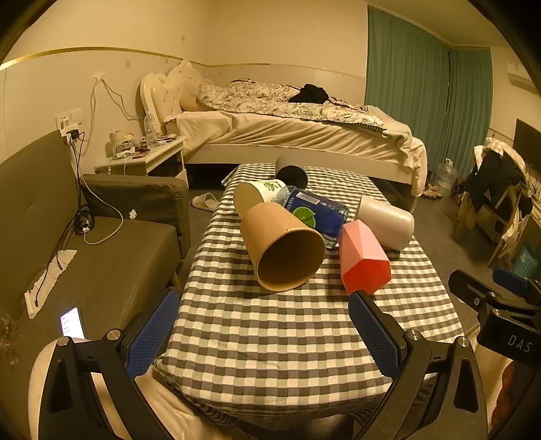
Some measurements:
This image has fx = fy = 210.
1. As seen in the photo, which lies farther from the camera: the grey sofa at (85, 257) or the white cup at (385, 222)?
the grey sofa
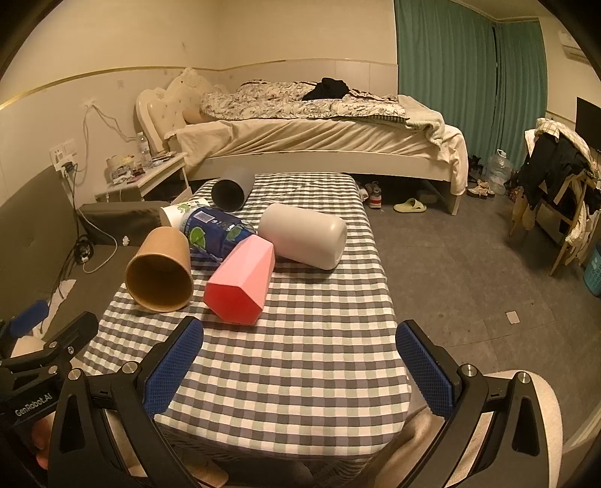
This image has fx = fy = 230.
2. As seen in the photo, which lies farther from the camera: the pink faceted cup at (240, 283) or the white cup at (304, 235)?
the white cup
